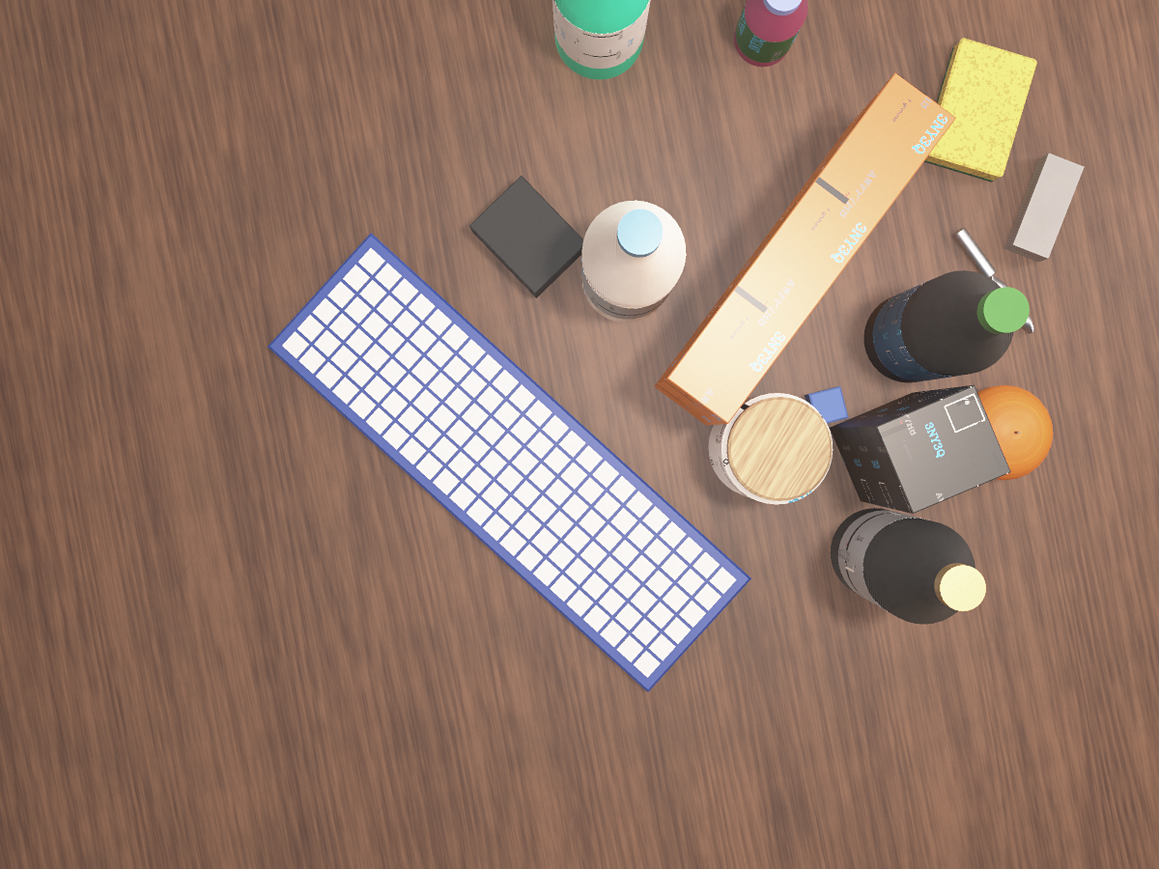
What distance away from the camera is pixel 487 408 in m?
1.29

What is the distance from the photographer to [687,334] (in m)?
1.31

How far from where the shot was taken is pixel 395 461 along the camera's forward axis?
4.251 ft

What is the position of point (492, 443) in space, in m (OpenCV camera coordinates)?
(-0.073, 0.008, 1.292)

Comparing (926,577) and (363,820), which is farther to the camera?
(363,820)

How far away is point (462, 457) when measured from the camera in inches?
50.87

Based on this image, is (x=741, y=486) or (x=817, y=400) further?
(x=817, y=400)

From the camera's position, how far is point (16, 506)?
1309 mm

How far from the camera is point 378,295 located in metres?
1.29

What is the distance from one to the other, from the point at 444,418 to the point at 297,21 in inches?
14.23

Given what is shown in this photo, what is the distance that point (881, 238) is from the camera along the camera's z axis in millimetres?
1309

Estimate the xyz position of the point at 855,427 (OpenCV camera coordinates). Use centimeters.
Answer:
(21.3, -0.6, 118.6)

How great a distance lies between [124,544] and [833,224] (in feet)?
2.14

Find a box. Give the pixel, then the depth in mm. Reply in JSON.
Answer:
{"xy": [805, 252], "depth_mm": 1113}

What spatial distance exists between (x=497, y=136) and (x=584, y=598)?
15.69 inches

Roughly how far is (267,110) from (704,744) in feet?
2.15

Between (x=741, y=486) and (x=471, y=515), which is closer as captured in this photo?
(x=741, y=486)

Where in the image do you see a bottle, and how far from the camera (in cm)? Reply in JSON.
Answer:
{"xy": [906, 565], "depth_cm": 108.6}

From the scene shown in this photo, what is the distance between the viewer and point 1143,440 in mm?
1309
